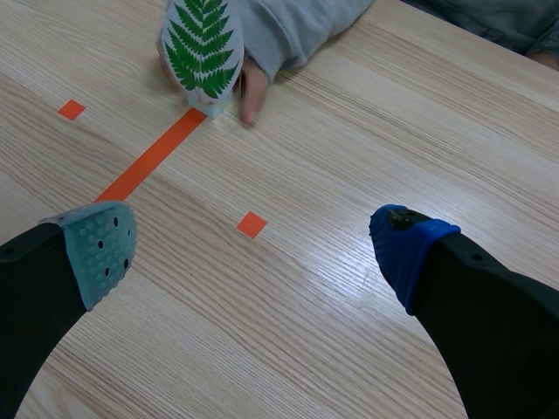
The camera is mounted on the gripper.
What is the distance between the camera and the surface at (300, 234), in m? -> 0.308 metres.
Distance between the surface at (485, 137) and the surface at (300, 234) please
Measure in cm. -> 24.7 centimetres.
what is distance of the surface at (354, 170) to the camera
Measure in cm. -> 34.4 centimetres.
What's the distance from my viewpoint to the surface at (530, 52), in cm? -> 49.3 centimetres.
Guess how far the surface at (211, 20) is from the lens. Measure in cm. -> 27.1 centimetres.
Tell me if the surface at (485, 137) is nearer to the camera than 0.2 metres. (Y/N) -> N.
